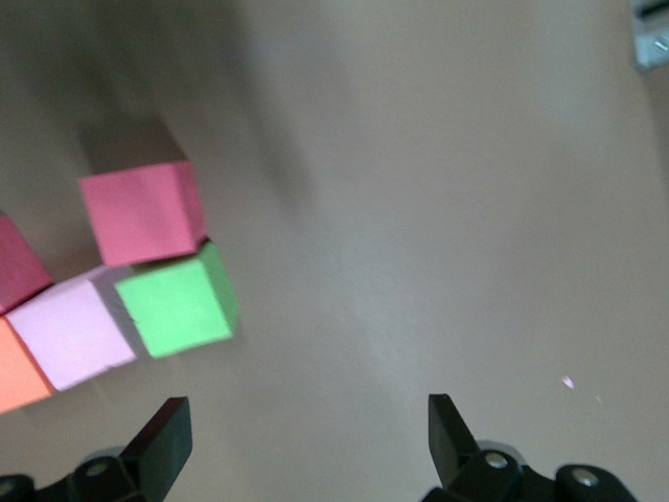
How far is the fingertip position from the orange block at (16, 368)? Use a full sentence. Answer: Measured from the fingertips, the orange block at (16, 368) is 0.238 metres away.
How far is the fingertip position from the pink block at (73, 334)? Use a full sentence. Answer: Measured from the fingertips, the pink block at (73, 334) is 0.205 metres away.
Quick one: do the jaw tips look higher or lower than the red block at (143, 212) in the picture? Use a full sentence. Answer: In the picture, the jaw tips appear lower than the red block at (143, 212).
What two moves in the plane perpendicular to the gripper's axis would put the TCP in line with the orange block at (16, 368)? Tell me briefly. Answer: Move the gripper 0.208 metres left and 0.033 metres down.
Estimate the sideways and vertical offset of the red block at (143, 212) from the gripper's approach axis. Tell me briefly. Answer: You'd move 0.115 metres left and 0.074 metres up.
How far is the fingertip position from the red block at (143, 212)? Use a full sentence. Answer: Measured from the fingertips, the red block at (143, 212) is 0.176 metres away.
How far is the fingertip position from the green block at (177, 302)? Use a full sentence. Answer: Measured from the fingertips, the green block at (177, 302) is 0.156 metres away.
